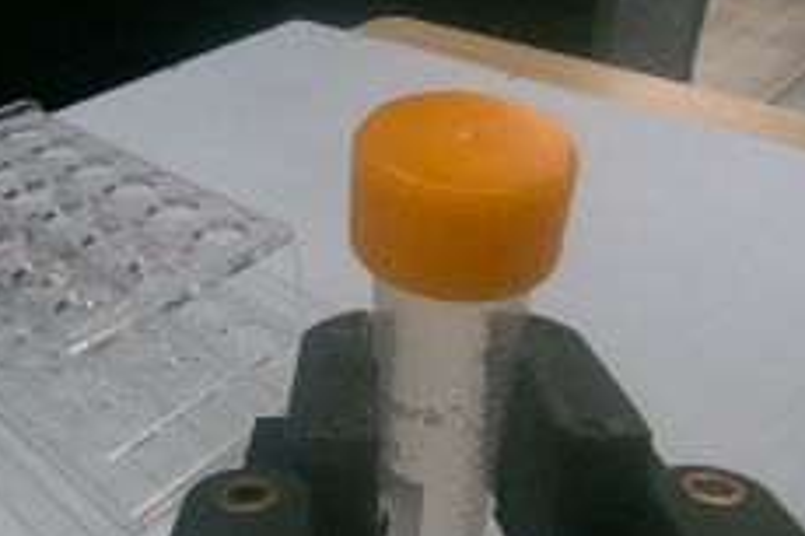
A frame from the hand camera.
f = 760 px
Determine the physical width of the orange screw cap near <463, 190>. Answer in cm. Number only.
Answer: 2.0
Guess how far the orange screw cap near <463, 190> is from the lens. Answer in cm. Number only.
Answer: 6.4
